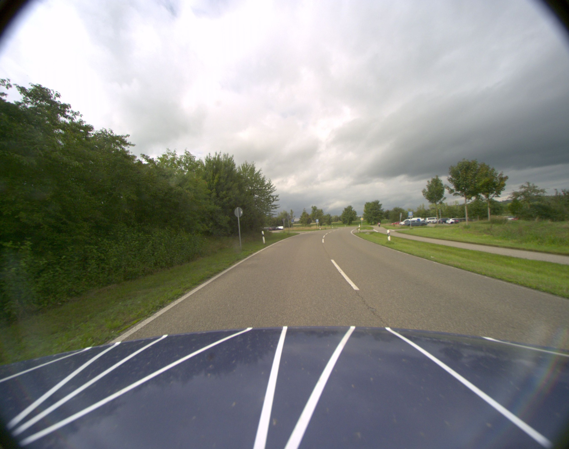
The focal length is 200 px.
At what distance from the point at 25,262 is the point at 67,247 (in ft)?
2.39

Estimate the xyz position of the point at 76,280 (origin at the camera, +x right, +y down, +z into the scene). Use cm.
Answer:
(-507, 132, 485)

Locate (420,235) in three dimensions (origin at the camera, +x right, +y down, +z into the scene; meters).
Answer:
(15.03, 0.96, 22.34)

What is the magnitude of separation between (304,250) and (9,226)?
36.5 ft

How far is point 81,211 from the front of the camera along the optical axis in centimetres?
511

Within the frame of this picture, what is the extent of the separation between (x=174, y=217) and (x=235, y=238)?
8024mm

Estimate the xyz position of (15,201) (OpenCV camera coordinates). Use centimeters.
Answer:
(-550, -51, 407)

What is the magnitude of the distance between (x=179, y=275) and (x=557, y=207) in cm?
4637

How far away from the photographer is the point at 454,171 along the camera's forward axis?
66.9ft

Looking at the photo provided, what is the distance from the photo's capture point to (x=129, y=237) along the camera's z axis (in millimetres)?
8100

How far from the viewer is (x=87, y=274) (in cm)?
568

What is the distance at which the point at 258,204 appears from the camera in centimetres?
2352

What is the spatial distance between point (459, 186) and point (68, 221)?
93.4 ft

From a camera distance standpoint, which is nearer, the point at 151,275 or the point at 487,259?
the point at 151,275

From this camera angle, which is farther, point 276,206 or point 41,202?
point 276,206

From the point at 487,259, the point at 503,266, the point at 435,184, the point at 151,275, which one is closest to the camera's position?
the point at 151,275

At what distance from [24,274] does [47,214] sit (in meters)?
1.38

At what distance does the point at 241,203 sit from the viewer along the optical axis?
18633mm

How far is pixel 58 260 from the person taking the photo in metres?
5.01

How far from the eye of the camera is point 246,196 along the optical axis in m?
20.2

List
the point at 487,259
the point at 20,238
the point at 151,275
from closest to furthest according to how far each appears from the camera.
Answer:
1. the point at 20,238
2. the point at 151,275
3. the point at 487,259

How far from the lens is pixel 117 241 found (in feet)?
21.0

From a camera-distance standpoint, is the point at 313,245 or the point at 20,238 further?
the point at 313,245
